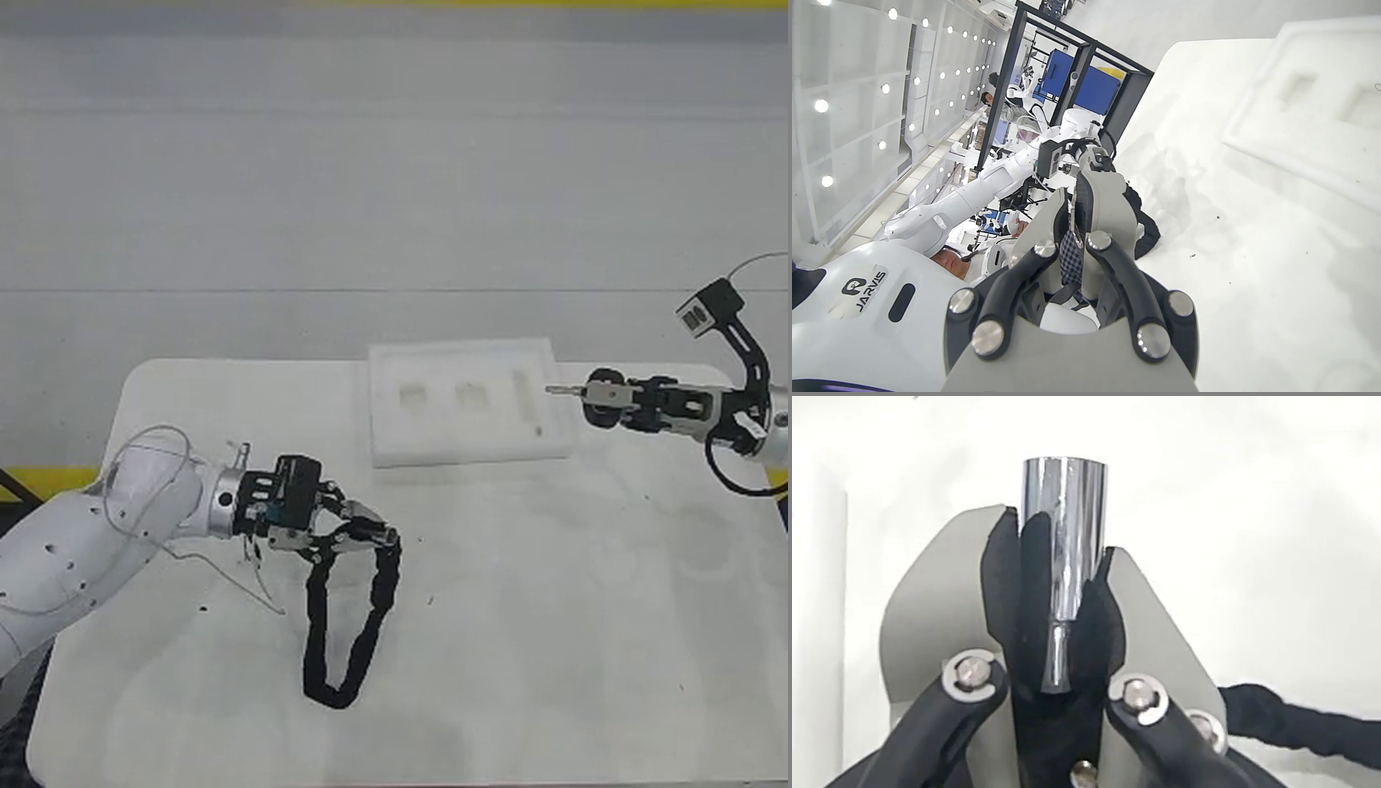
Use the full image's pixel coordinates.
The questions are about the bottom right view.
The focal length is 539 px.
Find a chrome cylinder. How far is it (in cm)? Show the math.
Pixel: (1064, 557)
Endpoints: (1059, 691), (1064, 458)
Apparent size = sqrt((1064 - 1059)^2 + (691 - 458)^2) = 233 px
Actual size ≈ 5.0 cm
Distance from the camera = focal length * actual size / apparent size = 539 * 5.0 / 233 = 11.6 cm
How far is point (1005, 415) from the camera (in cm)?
46.3
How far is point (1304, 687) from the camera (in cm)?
26.2
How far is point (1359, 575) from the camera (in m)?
0.291
